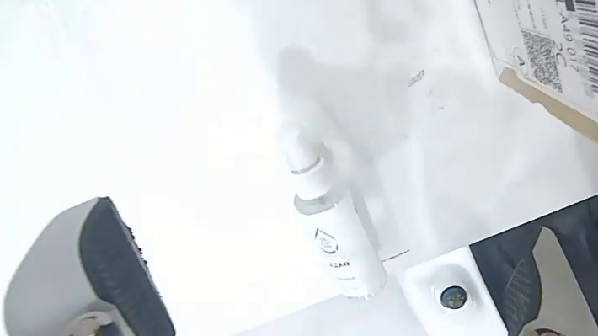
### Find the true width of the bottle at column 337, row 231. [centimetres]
3.7

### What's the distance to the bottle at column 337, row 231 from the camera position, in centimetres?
27.4

